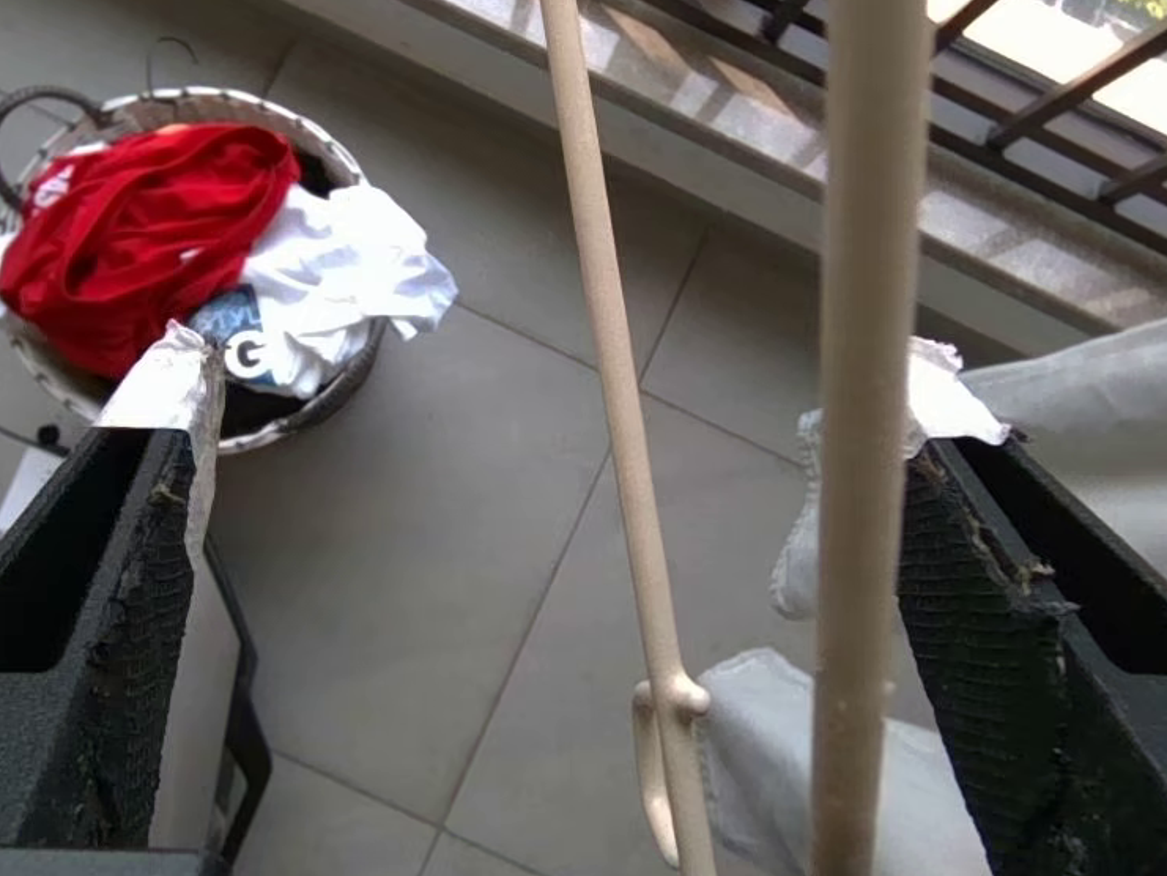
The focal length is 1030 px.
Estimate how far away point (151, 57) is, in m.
1.355
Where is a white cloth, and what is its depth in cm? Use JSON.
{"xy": [342, 267], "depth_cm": 96.4}
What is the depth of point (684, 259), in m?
1.348
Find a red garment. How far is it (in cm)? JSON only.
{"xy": [153, 208], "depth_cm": 91.6}
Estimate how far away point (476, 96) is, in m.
1.304
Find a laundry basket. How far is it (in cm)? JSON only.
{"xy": [265, 416], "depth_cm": 99.1}
